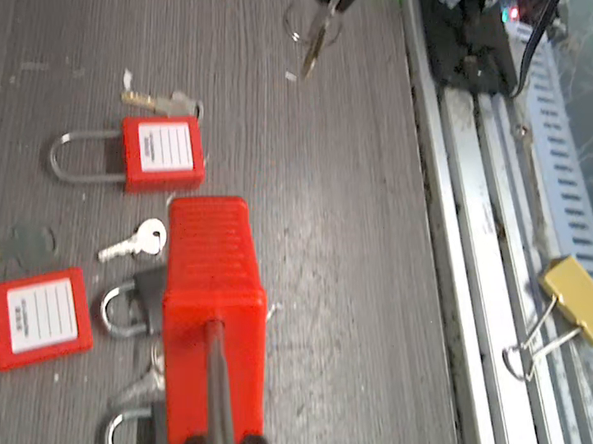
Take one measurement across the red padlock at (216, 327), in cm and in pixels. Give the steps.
Physical size ≈ 2.0 cm
Opposite edges: (162, 325), (266, 329)
Apparent size = sqrt((266 - 162)^2 + (329 - 325)^2) = 104 px
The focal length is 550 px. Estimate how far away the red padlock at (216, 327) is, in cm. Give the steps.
Distance = focal length * physical size / apparent size = 550 * 2.0 / 104 = 10.6 cm
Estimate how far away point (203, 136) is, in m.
0.35
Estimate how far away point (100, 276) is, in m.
0.30
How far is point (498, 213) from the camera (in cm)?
39.6
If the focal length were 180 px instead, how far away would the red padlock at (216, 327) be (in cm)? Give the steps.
Distance = focal length * physical size / apparent size = 180 * 2.0 / 104 = 3.5 cm
